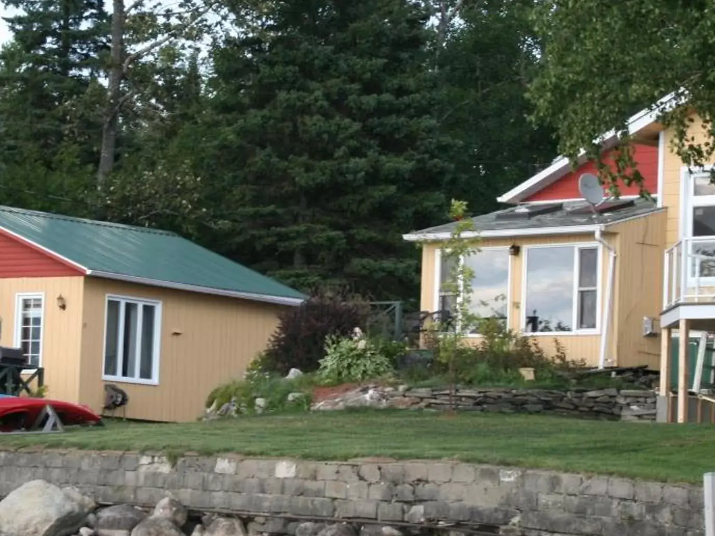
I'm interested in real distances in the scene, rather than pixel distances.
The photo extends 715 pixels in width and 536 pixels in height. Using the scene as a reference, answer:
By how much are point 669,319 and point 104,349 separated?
10.5 metres

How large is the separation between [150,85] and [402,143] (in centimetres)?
712

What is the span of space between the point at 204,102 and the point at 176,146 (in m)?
1.80

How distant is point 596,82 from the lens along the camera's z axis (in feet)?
76.1

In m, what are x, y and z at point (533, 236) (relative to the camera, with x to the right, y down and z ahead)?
(3.23, -0.58, 35.77)

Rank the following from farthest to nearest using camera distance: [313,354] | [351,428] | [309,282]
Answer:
[309,282] > [313,354] > [351,428]

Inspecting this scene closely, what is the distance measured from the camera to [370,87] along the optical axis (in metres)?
52.3

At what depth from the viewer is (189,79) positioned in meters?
53.2

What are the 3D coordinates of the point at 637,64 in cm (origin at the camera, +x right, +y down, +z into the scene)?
(329, -240, 2284)

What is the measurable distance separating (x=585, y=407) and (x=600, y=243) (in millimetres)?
3848

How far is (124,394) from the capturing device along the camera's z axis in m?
35.6

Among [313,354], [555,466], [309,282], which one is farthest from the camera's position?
[309,282]

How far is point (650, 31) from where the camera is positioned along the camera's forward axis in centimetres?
2300

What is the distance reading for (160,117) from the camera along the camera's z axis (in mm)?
56748

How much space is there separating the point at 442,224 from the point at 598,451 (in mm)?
27249

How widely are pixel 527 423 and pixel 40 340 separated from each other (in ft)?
35.9

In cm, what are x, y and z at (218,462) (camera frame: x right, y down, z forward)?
(-171, 239, 2354)

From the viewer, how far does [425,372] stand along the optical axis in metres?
33.7

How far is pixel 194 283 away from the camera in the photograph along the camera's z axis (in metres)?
37.5

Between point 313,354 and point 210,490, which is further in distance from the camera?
point 313,354

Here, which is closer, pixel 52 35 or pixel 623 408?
pixel 623 408

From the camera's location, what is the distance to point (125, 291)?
35.9 m

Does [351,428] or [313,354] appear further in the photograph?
[313,354]
